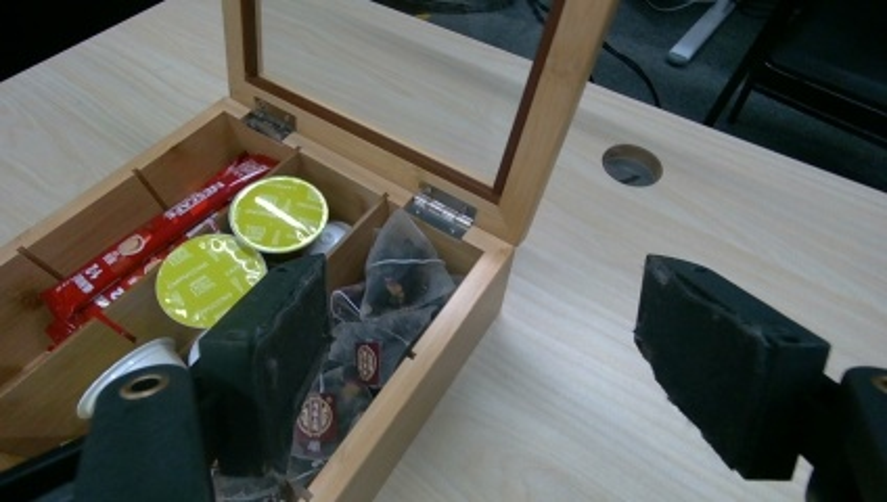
Does the yellow coffee pod at (279, 212) stretch wider than 0.12 m?
No.

the depth at the lid at (461, 107)? (Unit: m)
0.236 m.

